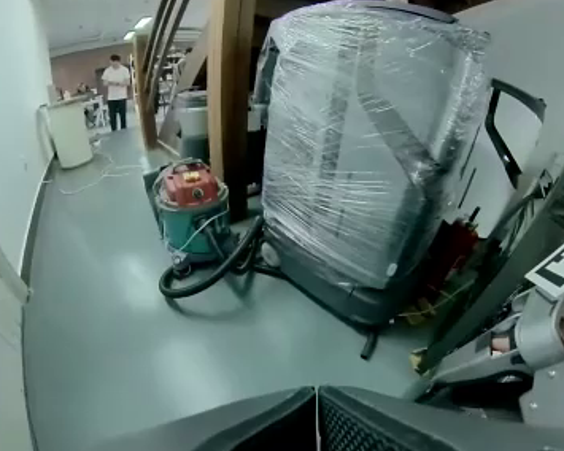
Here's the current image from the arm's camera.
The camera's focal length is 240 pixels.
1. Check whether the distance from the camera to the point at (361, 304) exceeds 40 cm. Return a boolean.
True
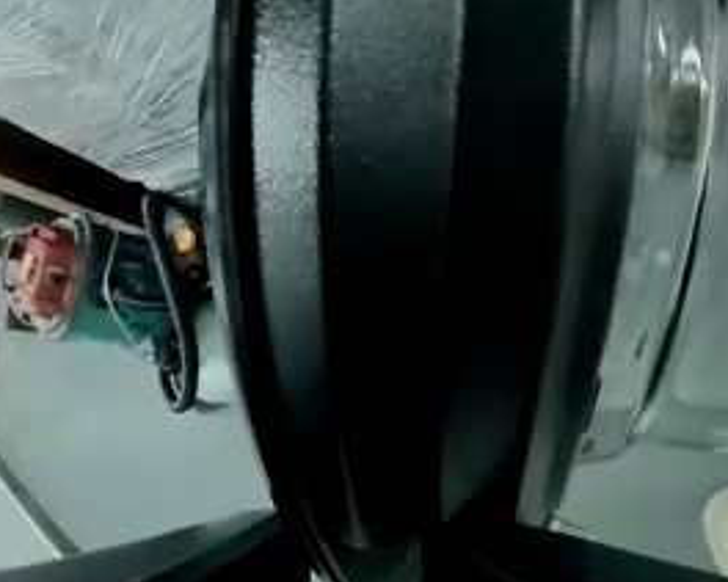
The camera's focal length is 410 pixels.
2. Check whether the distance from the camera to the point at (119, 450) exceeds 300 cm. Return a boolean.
False
